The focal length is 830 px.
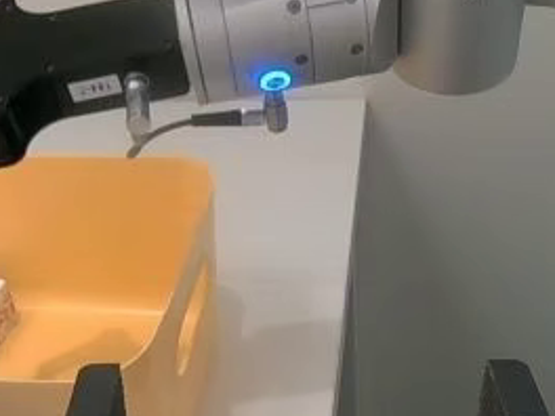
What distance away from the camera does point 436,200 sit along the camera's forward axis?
2.975ft

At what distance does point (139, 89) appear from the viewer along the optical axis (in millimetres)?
330

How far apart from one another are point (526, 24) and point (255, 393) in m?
0.476

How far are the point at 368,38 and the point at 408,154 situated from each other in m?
0.554

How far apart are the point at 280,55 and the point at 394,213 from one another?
0.603 metres

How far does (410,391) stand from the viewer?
1070 mm

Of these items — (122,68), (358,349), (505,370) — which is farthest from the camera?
(358,349)

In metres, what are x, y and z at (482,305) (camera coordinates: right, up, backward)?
(0.244, -0.117, -0.981)

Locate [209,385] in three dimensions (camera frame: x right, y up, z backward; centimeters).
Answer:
(-4.2, -11.1, -50.8)

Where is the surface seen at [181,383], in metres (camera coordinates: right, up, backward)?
(-0.050, -0.091, -0.424)

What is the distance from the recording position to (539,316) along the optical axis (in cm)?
98.4

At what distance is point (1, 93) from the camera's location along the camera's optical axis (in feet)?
1.031

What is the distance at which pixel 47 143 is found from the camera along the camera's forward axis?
0.798 m

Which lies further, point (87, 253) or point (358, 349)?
point (358, 349)

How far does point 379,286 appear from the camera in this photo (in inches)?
38.47

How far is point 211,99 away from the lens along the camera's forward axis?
345mm

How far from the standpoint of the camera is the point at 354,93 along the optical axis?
848mm

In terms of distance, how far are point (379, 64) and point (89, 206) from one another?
219 mm

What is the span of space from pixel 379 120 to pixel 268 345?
1.257ft

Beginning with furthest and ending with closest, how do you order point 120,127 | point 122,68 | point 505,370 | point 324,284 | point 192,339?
1. point 120,127
2. point 324,284
3. point 192,339
4. point 122,68
5. point 505,370

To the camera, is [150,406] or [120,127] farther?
[120,127]

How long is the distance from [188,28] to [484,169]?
60.9cm

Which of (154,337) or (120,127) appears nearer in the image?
(154,337)
